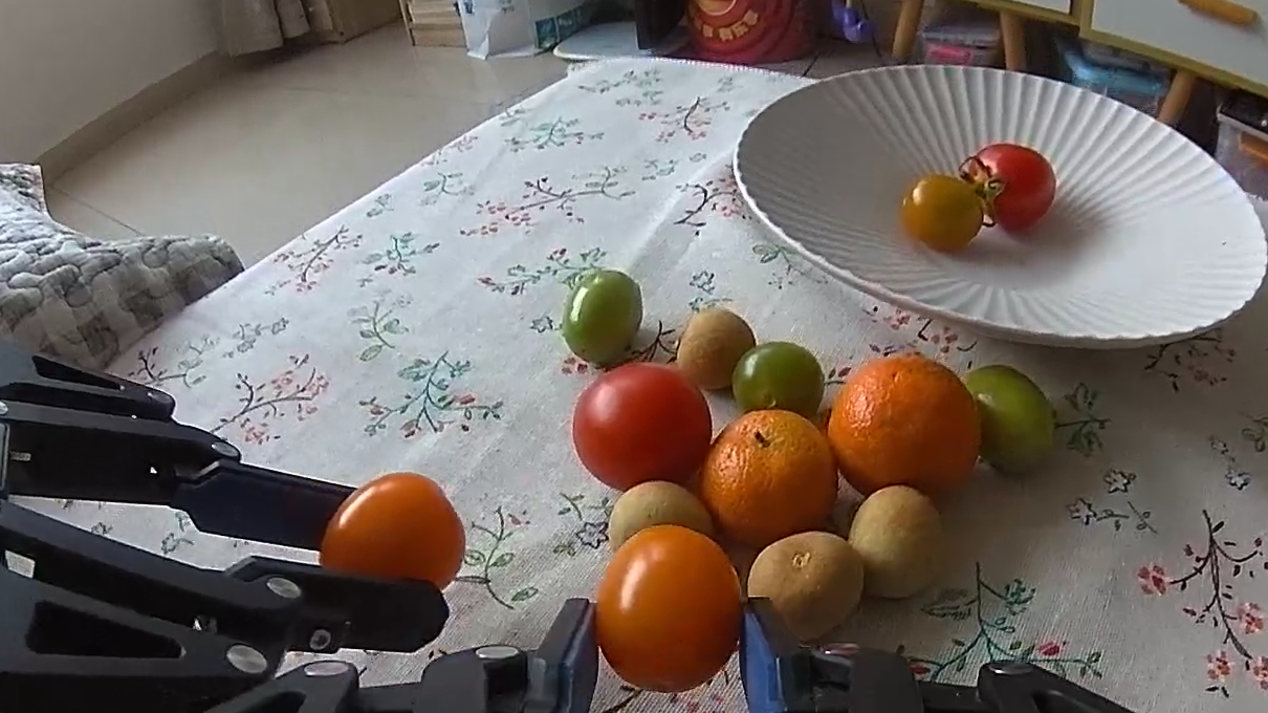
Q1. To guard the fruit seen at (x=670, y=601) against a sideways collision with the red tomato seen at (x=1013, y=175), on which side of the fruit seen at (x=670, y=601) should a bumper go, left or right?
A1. right

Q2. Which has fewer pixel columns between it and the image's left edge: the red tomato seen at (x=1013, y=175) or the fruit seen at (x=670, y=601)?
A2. the fruit

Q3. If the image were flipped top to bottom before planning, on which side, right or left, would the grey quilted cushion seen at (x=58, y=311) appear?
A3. left

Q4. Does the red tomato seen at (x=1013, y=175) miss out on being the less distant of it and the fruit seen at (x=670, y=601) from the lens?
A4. yes

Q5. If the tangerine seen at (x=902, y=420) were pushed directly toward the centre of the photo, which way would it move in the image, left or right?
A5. left

